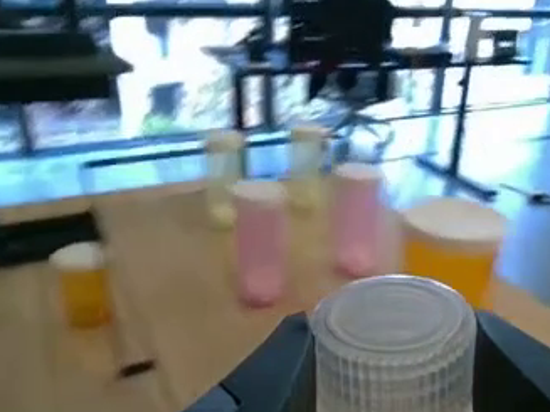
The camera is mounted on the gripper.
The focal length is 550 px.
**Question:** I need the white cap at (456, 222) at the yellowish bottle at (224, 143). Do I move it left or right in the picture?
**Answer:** Left

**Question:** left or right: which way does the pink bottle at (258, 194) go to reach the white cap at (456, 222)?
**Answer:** Right

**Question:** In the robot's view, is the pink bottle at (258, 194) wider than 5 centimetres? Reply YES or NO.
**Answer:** NO

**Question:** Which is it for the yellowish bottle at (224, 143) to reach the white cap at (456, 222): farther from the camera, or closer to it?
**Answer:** Closer

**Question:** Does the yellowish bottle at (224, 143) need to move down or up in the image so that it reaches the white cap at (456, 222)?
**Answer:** Down

